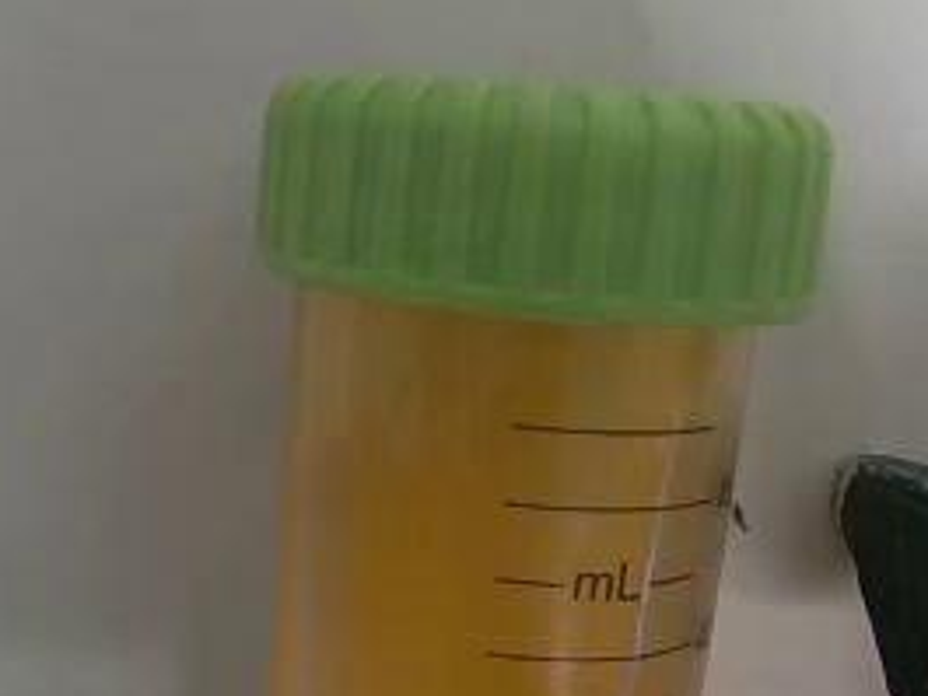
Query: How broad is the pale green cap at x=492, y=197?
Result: 1.3 cm
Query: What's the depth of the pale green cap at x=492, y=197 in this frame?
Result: 7.8 cm
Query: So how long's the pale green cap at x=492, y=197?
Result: 3.4 cm
